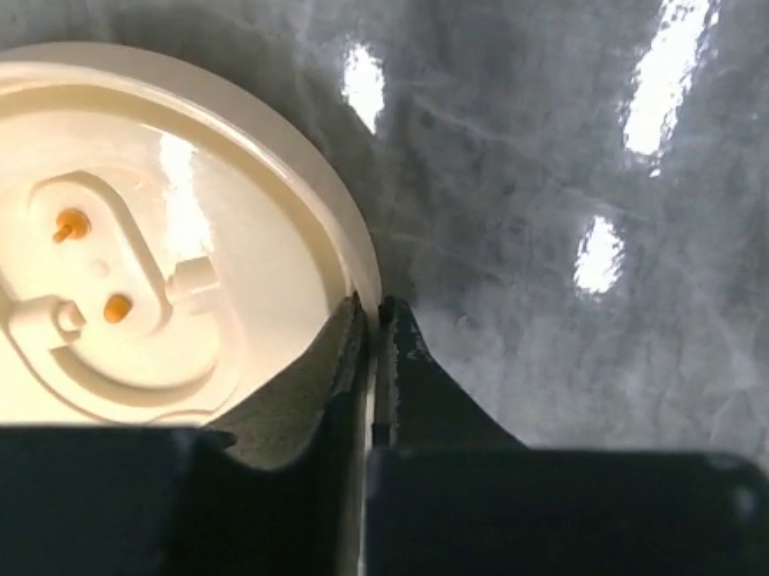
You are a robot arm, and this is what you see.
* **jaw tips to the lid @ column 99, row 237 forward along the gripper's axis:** 0.6 centimeters.
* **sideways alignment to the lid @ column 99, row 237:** 5.7 centimeters left.
